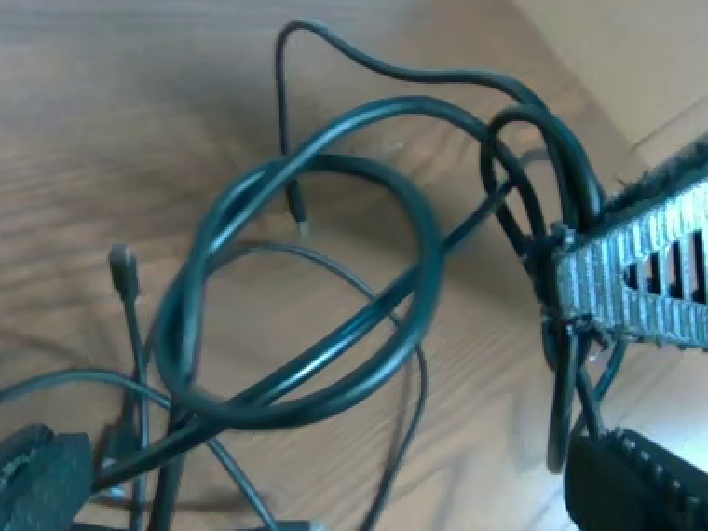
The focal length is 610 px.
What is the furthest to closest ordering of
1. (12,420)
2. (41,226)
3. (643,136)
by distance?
(643,136)
(41,226)
(12,420)

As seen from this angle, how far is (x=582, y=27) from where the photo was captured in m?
0.864

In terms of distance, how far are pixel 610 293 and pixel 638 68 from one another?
32.75 inches

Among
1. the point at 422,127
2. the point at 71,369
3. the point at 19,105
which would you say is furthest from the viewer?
the point at 422,127

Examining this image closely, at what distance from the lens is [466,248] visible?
1.718ft

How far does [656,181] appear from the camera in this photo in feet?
0.462

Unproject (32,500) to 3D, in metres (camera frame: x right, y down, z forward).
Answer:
(-0.045, 0.033, 0.084)

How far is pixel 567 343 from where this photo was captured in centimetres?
14.3

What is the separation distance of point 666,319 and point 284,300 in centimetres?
27.3

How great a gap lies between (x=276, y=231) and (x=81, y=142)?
13.4cm

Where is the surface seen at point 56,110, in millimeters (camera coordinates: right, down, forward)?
(-181, -94, 358)

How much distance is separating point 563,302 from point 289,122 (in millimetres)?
373

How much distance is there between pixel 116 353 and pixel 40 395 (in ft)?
0.137

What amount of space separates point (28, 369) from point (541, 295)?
9.53 inches

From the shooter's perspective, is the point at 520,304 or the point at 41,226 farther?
the point at 520,304

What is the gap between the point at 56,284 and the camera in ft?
1.003

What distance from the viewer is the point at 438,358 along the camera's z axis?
0.437 meters

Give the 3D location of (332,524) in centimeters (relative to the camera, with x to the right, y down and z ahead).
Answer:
(-1.2, 13.9, 32.7)

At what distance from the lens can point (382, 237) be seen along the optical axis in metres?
0.468

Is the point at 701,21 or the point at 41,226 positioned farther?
the point at 701,21

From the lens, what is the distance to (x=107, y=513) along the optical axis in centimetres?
26.8

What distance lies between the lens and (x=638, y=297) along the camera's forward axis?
0.135 m

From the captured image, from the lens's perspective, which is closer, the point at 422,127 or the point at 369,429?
the point at 369,429
